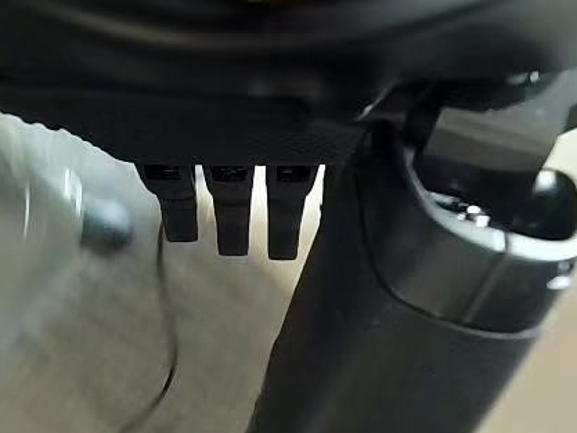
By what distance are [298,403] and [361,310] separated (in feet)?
0.091

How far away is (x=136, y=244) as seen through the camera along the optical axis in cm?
60.9

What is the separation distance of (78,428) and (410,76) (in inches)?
29.22

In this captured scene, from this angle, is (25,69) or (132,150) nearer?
(25,69)

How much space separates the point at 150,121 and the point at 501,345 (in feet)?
0.213

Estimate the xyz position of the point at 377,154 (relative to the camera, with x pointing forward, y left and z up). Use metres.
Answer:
(0.064, -0.013, 0.009)

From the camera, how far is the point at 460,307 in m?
0.063

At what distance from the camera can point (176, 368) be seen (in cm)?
65.4

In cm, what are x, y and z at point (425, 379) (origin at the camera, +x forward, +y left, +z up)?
(7.0, -2.3, -2.7)

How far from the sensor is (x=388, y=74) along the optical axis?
51mm

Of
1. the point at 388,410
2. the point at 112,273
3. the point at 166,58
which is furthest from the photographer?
the point at 112,273

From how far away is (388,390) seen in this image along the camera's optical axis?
0.235 feet

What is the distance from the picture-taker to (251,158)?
3.18 inches

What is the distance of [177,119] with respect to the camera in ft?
0.208

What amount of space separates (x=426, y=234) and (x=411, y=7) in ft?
0.092

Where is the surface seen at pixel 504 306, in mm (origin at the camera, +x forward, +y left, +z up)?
(63, -32, -13)

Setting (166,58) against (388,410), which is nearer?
(166,58)

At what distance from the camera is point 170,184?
0.448 feet

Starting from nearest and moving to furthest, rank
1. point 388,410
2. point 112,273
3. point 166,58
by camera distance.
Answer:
point 166,58 → point 388,410 → point 112,273

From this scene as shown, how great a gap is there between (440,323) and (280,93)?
0.041m

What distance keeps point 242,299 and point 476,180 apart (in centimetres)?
63.7

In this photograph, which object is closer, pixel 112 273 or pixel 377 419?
pixel 377 419

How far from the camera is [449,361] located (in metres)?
0.068
